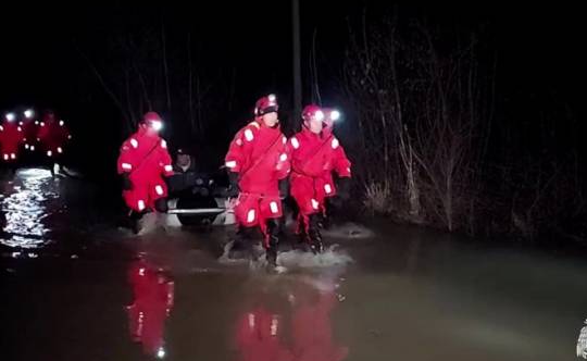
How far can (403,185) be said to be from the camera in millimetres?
13420

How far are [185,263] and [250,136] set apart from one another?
2.00 metres

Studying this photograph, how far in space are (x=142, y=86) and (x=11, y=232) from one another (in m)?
14.7

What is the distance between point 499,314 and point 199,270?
3.55m

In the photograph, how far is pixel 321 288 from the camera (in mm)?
8306

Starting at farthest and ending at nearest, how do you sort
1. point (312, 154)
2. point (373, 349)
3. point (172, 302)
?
point (312, 154), point (172, 302), point (373, 349)

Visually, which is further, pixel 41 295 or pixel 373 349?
pixel 41 295

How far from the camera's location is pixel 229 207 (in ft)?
35.7

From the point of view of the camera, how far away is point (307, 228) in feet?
33.0

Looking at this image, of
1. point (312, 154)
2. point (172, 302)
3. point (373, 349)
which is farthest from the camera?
point (312, 154)

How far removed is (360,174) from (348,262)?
5167 millimetres

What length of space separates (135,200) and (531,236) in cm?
558

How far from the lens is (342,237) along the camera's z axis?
1130cm

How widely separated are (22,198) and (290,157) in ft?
28.2

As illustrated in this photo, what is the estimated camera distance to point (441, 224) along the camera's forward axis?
12105 mm

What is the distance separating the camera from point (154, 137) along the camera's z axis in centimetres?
1110

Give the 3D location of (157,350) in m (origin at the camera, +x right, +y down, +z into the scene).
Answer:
(-1.10, 1.37, 6.35)

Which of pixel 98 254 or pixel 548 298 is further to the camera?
pixel 98 254

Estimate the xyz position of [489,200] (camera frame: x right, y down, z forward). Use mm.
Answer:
(3058, 313, 12265)

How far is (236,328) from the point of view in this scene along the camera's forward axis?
694 centimetres

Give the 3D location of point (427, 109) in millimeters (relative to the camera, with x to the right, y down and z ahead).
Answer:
(2161, -1146, 12696)

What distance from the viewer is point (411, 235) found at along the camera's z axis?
1148 cm
